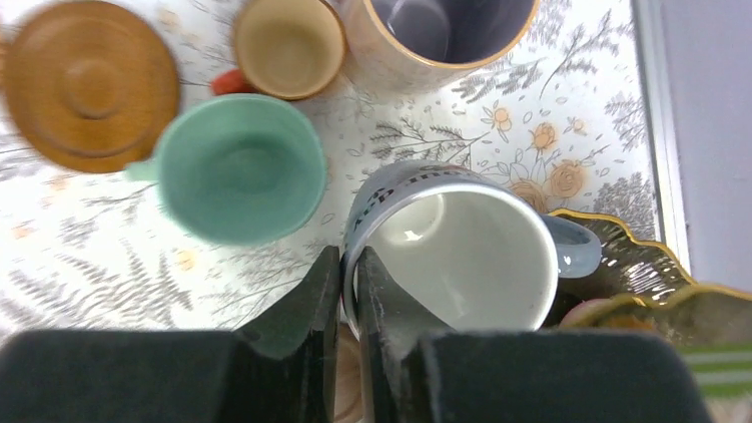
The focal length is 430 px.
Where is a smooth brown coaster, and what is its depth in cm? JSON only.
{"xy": [89, 73], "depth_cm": 27.6}
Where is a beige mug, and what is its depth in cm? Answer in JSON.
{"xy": [437, 11], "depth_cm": 29.9}
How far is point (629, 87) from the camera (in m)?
0.337
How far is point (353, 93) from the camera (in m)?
0.307
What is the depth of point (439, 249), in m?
0.191
